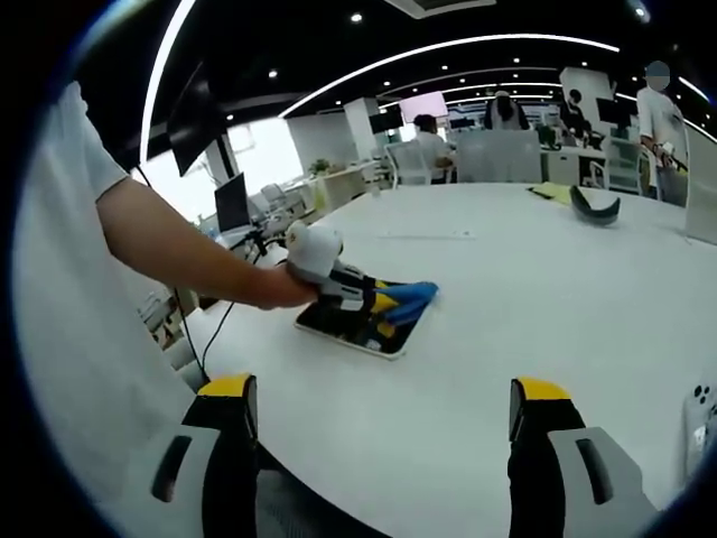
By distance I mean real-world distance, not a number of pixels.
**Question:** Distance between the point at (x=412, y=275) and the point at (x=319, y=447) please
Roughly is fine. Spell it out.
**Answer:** fourteen inches

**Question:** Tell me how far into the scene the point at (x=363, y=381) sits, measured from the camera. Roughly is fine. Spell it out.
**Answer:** eleven inches

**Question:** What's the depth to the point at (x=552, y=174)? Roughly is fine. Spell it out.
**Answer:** seventy-one inches

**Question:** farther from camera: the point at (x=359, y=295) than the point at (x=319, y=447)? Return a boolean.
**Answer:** true

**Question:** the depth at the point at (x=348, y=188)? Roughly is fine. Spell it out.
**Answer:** one hundred sixty-nine inches

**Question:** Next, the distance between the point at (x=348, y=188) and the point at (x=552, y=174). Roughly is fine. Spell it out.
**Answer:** one hundred thirty-seven inches

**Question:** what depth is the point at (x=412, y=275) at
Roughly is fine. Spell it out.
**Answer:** nineteen inches

